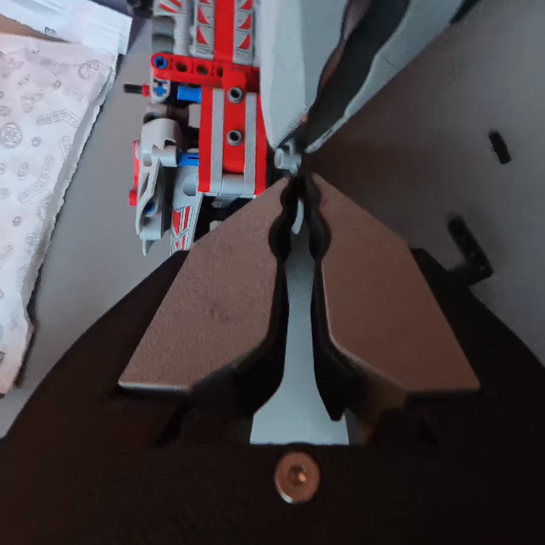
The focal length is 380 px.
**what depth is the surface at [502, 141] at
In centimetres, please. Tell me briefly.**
It's roughly 17.2 centimeters from the lens.

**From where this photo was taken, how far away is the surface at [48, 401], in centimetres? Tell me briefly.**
Roughly 7.0 centimeters from the viewpoint.

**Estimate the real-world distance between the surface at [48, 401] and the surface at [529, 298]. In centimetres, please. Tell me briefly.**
I'd say 18.5 centimeters.

